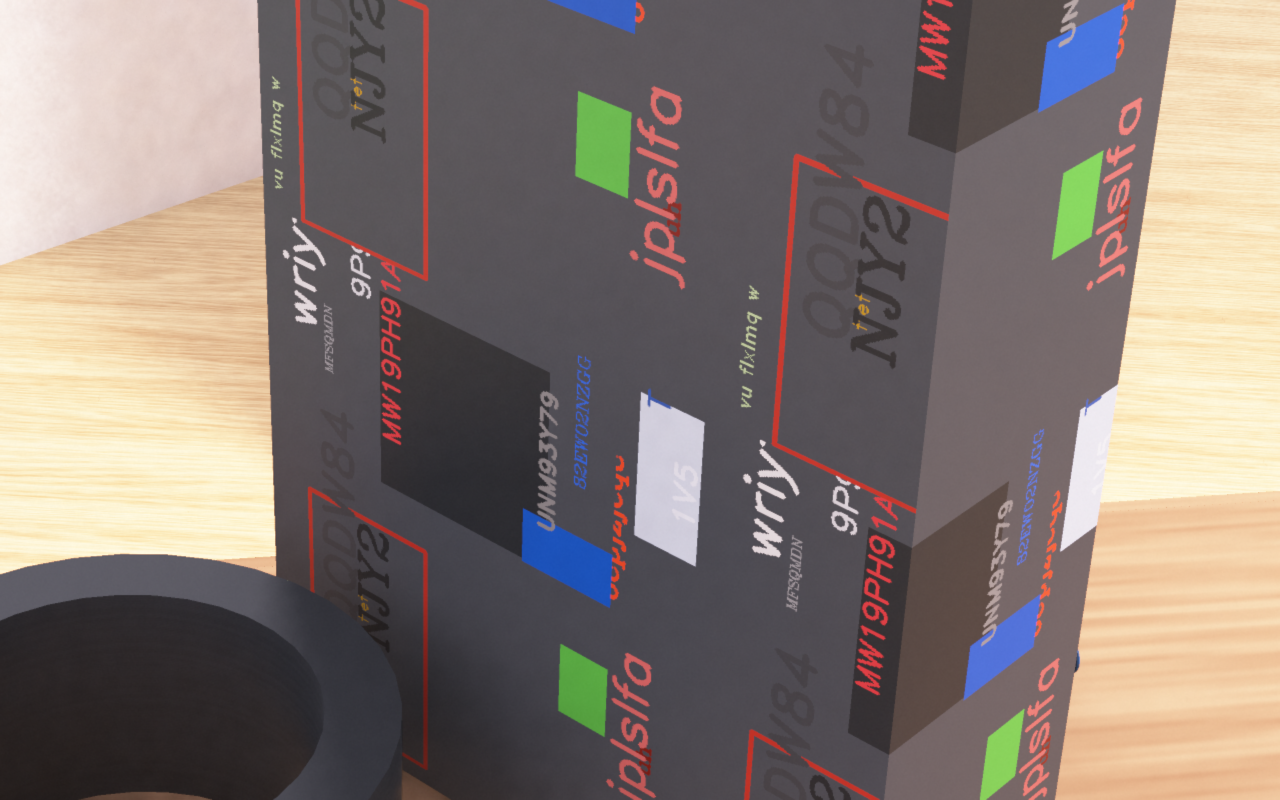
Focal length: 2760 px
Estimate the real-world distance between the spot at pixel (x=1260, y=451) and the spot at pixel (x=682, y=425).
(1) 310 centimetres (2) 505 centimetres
1
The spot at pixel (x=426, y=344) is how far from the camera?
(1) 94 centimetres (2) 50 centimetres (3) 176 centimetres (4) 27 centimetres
2
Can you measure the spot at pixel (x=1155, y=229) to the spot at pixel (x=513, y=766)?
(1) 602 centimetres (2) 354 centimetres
2
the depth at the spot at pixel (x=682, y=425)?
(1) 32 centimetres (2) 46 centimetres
2
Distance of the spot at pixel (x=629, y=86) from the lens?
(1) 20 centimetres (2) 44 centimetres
2
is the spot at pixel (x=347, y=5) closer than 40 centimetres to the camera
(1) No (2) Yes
1
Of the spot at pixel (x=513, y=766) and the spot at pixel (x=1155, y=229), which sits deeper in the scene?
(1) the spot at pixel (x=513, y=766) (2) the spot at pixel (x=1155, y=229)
2
